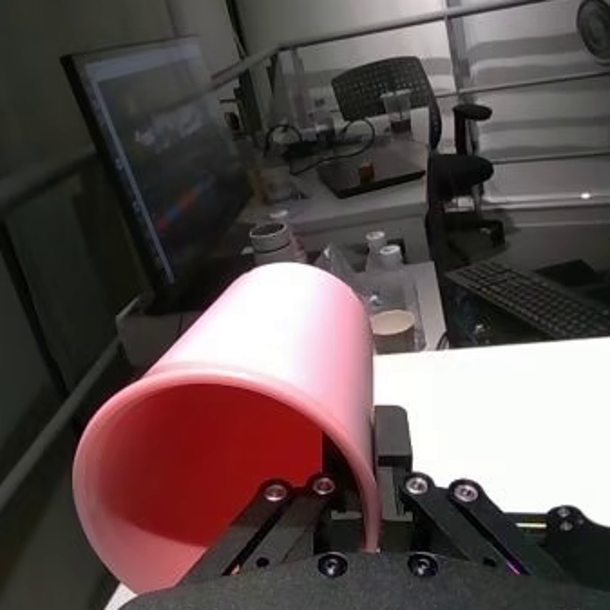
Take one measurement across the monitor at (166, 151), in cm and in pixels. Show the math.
True span ≈ 36.7 cm
Edge pixels: (127, 46), (207, 258)
Span in pixels = √((207 − 127)² + (258 − 46)²) = 227 px
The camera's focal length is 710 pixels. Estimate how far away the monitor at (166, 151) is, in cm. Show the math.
Distance from the camera = focal length × true span ÷ span in pixels = 710 × 36.7 ÷ 227 = 114.8 cm
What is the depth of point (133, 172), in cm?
100.3
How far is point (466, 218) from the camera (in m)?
3.307
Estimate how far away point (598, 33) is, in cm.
261.9
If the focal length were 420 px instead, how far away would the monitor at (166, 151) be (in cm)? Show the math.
Distance from the camera = focal length × true span ÷ span in pixels = 420 × 36.7 ÷ 227 = 67.9 cm
